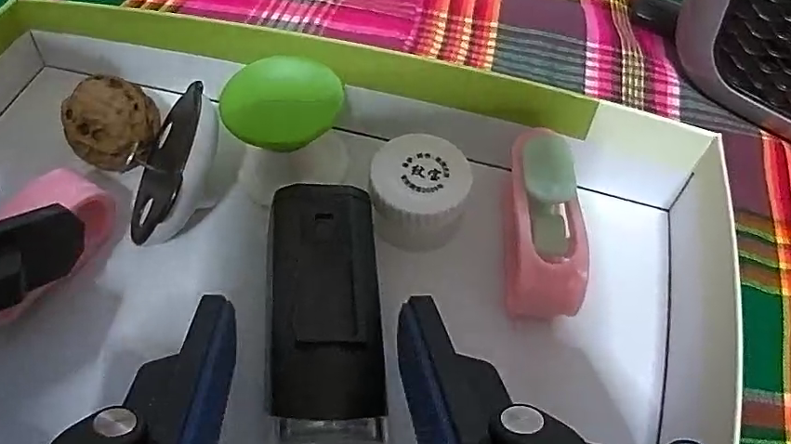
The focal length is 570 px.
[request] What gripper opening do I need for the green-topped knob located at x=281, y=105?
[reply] Probably around 3.2 cm.
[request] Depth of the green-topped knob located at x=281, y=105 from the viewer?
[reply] 14.7 cm.
